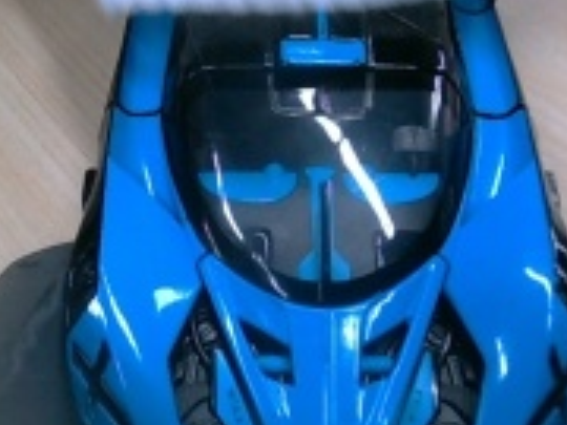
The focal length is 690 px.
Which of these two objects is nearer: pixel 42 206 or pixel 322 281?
pixel 322 281

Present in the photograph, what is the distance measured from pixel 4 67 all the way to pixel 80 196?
0.04 m

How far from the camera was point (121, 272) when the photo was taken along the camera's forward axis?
77mm

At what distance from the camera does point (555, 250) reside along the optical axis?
80 mm

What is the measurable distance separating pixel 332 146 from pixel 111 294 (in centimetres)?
3.2

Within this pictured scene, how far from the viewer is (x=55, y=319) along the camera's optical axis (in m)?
0.07

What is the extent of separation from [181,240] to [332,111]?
25 mm

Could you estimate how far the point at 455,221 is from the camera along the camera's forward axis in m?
0.08

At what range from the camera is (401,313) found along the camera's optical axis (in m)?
0.08

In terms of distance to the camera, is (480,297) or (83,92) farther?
(83,92)

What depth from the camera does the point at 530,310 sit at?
76mm

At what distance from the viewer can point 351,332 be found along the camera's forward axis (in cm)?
7.4

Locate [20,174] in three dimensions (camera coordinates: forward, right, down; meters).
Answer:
(0.124, -0.048, -0.007)

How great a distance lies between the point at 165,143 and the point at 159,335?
0.03 metres

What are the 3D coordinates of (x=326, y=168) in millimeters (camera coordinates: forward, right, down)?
(84, 5, -5)

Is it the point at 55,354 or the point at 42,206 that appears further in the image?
the point at 42,206

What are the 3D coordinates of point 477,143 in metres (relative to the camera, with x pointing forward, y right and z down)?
(0.087, 0.024, -0.009)

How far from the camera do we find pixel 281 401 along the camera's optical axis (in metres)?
0.07

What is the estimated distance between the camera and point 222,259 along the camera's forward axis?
78mm
